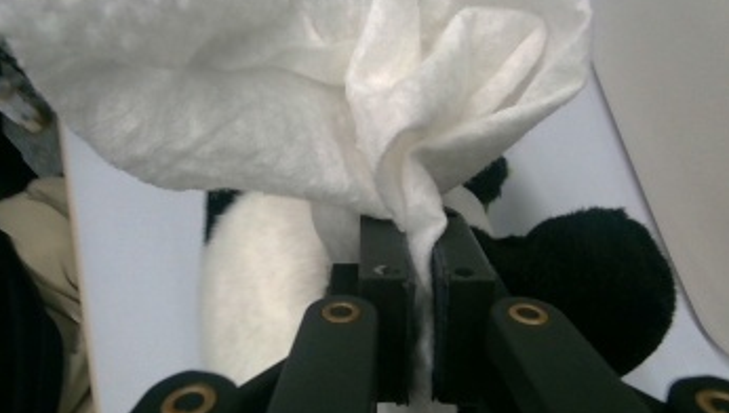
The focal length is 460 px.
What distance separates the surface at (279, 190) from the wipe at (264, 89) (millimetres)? 21
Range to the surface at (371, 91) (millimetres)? 92
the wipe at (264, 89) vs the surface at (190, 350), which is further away surface at (190, 350)
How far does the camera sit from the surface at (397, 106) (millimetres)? 89
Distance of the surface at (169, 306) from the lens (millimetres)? 267
